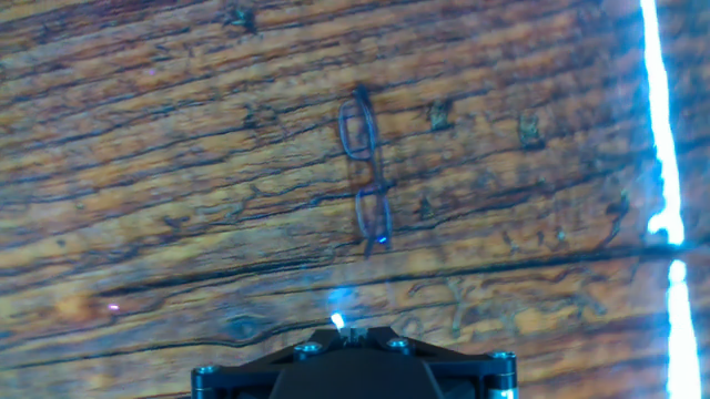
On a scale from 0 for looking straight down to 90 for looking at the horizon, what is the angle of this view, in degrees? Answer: 4 degrees.
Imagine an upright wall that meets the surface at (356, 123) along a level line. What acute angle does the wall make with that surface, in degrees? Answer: 89 degrees.
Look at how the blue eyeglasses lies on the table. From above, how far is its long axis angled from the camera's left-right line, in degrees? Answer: 79 degrees.
